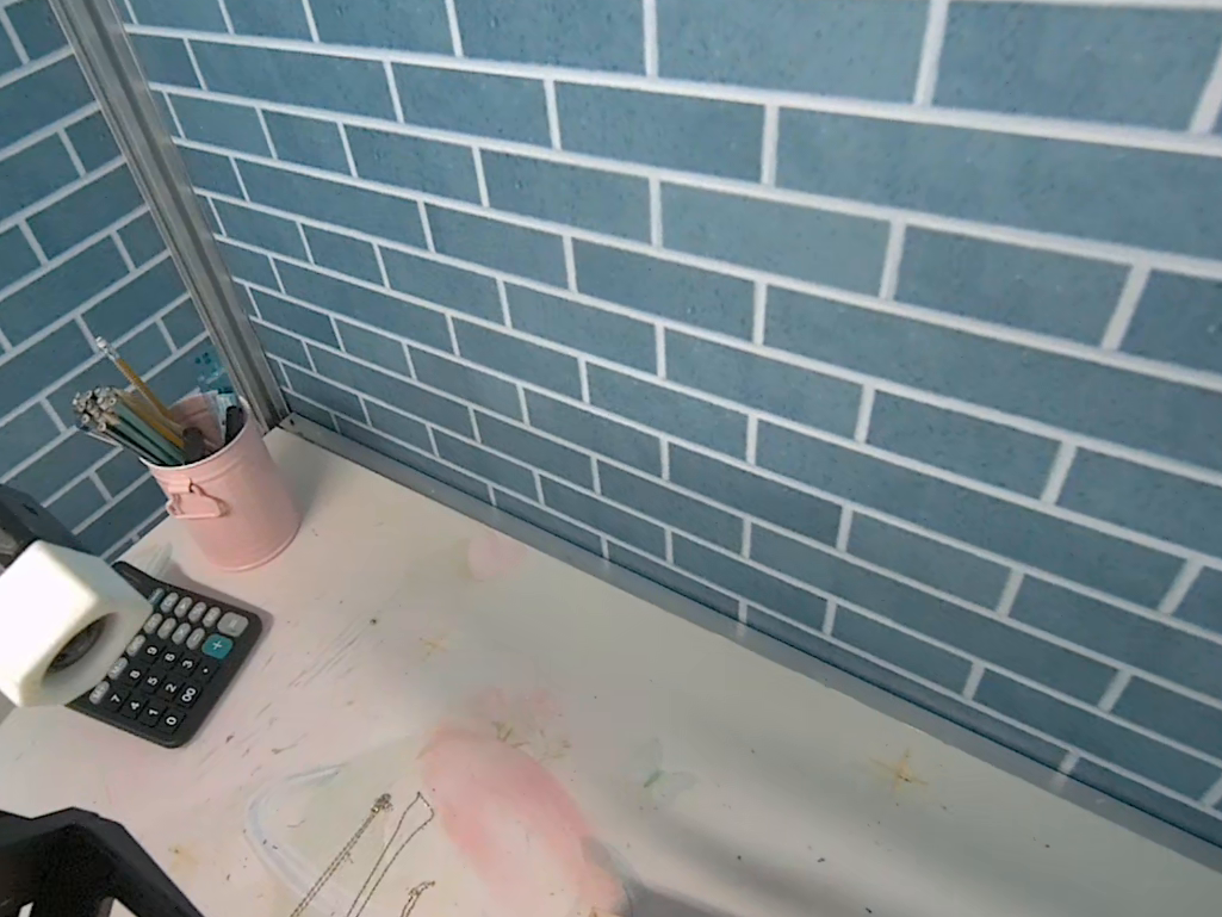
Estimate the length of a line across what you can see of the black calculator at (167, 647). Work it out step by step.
True span ≈ 11.7 cm
Endpoints: (134, 733), (191, 589)
Apparent span = √((191 - 134)² + (733 - 589)²) = 155 px
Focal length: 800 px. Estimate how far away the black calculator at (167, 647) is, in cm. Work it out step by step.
Distance from the camera = focal length × true span / apparent span = 800 × 11.7 / 155 = 60.4 cm
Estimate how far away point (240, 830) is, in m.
0.550
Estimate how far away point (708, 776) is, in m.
0.522
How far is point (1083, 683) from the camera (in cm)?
45.2
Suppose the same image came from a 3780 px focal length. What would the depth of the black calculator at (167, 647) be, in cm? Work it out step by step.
Distance from the camera = focal length × true span / apparent span = 3780 × 11.7 / 155 = 285.3 cm
